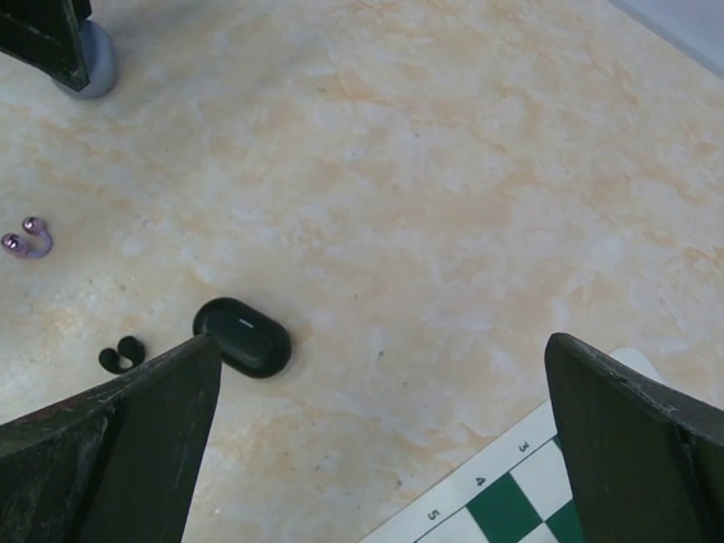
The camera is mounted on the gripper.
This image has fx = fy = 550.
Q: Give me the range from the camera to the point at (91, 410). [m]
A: Approx. 0.093 meters.
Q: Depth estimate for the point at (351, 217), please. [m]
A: Approx. 0.414 meters.
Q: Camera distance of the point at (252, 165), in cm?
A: Approx. 42.5 centimeters.
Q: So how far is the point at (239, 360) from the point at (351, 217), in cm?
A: Approx. 13.3 centimeters.
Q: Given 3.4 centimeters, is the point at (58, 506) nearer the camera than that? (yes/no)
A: No.
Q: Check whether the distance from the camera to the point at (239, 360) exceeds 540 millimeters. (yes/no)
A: No.
